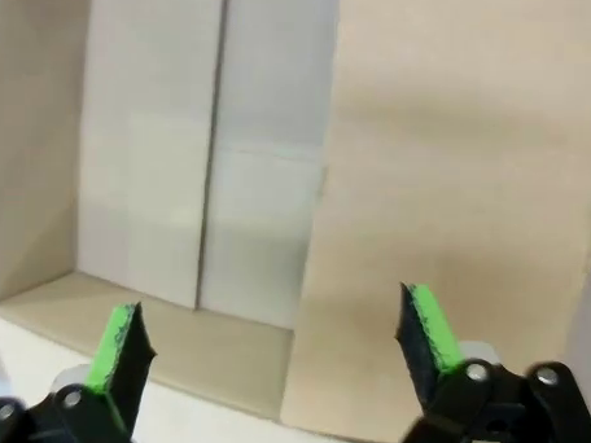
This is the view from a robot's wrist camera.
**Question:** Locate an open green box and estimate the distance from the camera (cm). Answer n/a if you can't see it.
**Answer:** n/a

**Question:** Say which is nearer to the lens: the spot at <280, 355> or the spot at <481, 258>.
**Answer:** The spot at <481, 258>.

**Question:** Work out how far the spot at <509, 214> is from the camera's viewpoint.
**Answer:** 18.2 cm.

